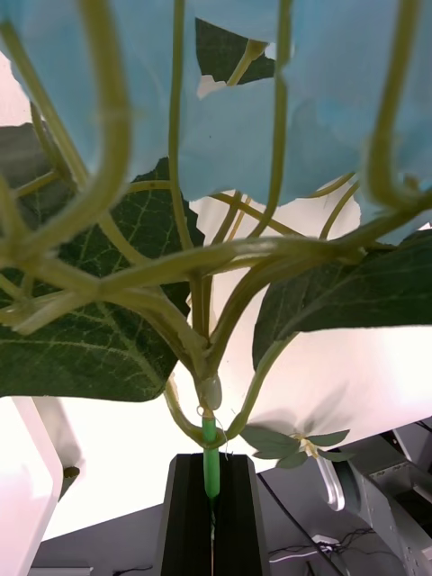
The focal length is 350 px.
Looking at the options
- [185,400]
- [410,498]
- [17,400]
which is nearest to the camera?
[17,400]

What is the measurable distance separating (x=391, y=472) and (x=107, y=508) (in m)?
0.55

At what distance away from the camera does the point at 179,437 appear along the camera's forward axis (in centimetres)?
36.7

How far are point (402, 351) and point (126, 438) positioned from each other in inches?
12.32

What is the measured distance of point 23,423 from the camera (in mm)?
246

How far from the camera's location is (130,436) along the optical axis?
1.135 ft

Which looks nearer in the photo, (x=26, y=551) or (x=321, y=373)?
(x=26, y=551)

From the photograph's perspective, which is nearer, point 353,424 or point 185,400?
point 185,400

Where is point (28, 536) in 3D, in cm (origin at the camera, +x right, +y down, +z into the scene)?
(-14.0, 18.7, 26.2)

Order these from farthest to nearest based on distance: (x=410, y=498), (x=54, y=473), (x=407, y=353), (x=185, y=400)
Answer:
(x=410, y=498) > (x=407, y=353) > (x=185, y=400) > (x=54, y=473)

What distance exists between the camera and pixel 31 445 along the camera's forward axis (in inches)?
10.20

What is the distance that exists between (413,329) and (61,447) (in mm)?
378

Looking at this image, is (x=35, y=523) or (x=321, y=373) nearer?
(x=35, y=523)

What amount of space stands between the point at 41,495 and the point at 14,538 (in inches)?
1.21

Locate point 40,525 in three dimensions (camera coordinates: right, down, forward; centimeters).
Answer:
(-13.5, 18.5, 27.1)

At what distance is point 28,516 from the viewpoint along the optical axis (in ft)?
0.90

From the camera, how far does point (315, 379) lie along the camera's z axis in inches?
14.87

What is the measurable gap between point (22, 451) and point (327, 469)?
65.8cm

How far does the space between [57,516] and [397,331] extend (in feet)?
1.37

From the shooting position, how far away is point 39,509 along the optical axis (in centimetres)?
27.7

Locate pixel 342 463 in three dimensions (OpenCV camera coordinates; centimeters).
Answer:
(26.6, 36.3, 72.7)

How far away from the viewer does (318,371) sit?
14.65 inches

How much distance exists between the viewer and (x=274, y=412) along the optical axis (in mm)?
389
